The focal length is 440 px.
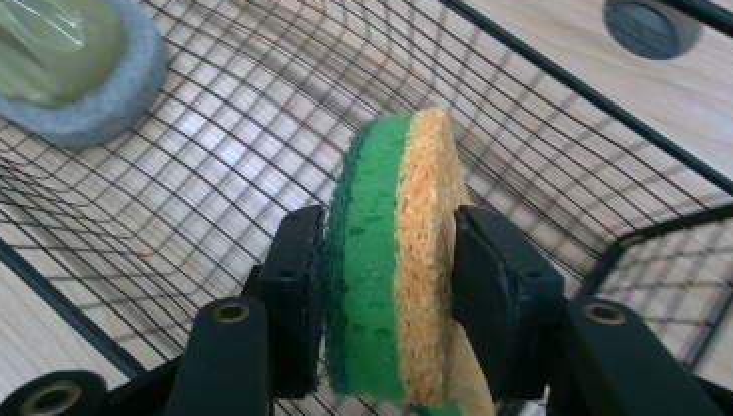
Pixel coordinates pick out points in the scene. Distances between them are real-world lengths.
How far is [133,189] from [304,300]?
0.540 feet

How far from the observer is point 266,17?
0.737 feet

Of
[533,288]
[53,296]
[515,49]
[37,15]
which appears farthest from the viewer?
[37,15]

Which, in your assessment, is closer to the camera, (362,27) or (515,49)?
(515,49)

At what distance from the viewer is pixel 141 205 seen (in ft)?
0.658

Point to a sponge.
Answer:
(394, 264)

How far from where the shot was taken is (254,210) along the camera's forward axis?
0.658ft

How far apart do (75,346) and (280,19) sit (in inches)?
7.22

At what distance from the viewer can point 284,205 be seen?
201 millimetres

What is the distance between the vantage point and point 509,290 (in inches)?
2.88

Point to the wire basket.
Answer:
[573,153]

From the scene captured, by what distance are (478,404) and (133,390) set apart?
0.084m

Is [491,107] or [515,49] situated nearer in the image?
[515,49]

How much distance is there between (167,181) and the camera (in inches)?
8.02

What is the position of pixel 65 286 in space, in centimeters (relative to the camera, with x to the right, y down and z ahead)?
(-13.7, 3.6, 19.2)

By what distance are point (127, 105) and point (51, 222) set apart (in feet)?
0.215

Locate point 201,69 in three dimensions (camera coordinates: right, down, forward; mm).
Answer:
(-84, -70, 219)

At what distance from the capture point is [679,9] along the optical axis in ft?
0.295

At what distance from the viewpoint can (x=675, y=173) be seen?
0.209 metres
